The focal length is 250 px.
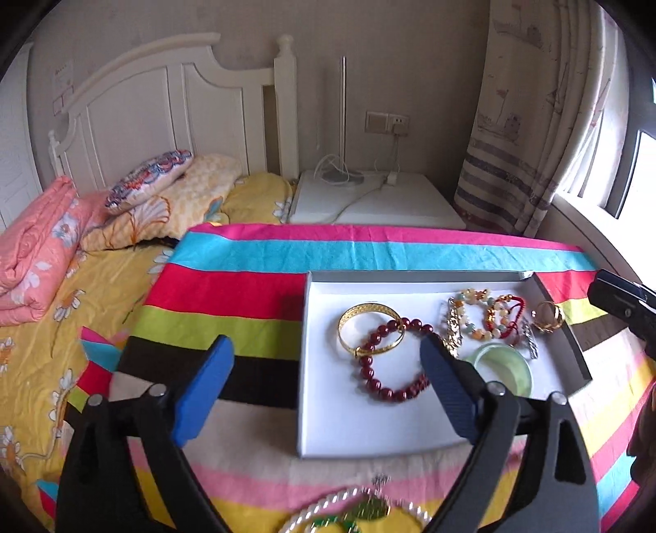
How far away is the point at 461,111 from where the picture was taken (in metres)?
0.773

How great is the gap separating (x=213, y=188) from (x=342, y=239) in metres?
0.582

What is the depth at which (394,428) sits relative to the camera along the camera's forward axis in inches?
6.21

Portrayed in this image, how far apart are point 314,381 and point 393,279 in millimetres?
130

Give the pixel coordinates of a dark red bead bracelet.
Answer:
(390, 394)

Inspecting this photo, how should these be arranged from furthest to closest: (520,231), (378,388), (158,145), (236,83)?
(158,145) → (236,83) → (520,231) → (378,388)

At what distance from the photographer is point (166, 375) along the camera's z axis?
0.184 meters

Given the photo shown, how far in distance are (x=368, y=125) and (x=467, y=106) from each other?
0.439 meters

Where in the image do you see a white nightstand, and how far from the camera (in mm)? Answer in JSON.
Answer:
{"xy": [377, 201], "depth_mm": 747}

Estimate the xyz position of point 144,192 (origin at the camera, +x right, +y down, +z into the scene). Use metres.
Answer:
(-0.551, -0.235, 0.594)

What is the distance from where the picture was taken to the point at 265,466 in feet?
0.449

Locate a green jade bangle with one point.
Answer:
(509, 373)

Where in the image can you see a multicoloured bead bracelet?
[472, 316]

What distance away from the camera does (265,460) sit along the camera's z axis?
14.1 centimetres

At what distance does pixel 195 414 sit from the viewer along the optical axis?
6.5cm

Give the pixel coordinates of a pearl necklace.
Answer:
(353, 513)

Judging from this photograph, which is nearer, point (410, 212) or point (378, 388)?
point (378, 388)

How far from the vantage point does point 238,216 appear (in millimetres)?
716

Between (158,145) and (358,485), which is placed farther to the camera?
(158,145)

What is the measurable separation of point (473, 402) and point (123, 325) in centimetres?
57.4

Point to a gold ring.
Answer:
[547,318]

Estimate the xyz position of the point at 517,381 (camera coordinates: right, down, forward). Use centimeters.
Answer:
(17.6, 10.3, 16.7)

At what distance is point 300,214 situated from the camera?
0.683 meters
